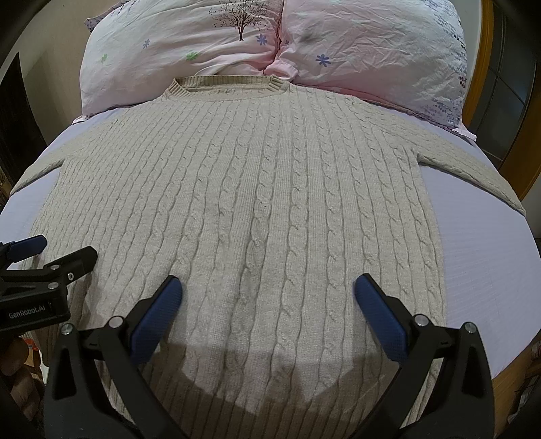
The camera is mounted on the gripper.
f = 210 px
Distance between the surface at (166, 245) and the surface at (380, 109) please
Options: 11.8 centimetres | 6.3 centimetres | 42.0 centimetres | 22.3 centimetres
42.0 centimetres
Estimate depth: the surface at (145, 378).
Options: 4.3 centimetres | 8.9 centimetres | 2.0 centimetres | 1.0 centimetres
8.9 centimetres
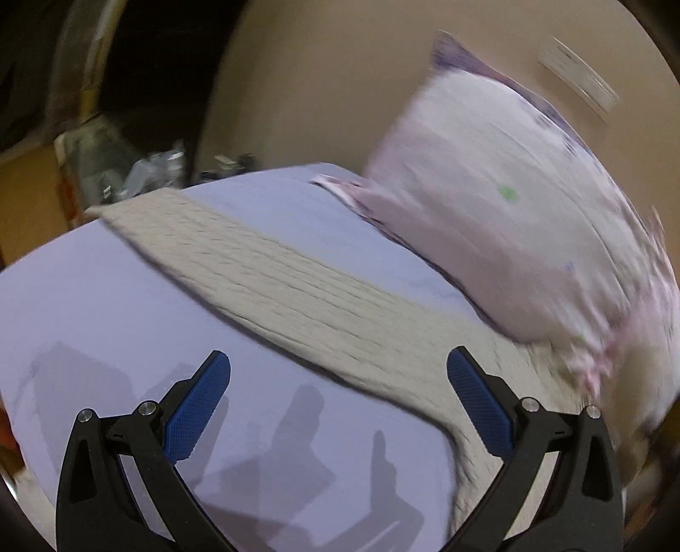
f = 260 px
Distance between the surface at (219, 187) and the surface at (358, 339) please
Options: 18.1 centimetres | 39.6 centimetres
18.1 centimetres
Estimate depth: the surface at (219, 187).
Options: 43.7 centimetres | 88.2 centimetres | 178.1 centimetres | 21.6 centimetres
21.6 centimetres
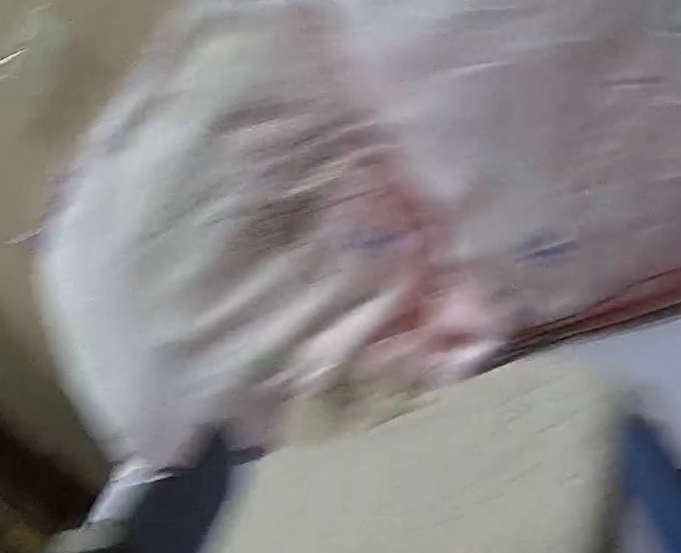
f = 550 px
Distance between the surface at (339, 298) and the surface at (76, 19) please
Options: 12.9 centimetres | 40.7 centimetres | 72.3 centimetres | 22.9 centimetres
40.7 centimetres
Estimate depth: the surface at (251, 222).
Options: 287.2 centimetres | 34.4 centimetres | 69.8 centimetres | 141.6 centimetres
34.4 centimetres
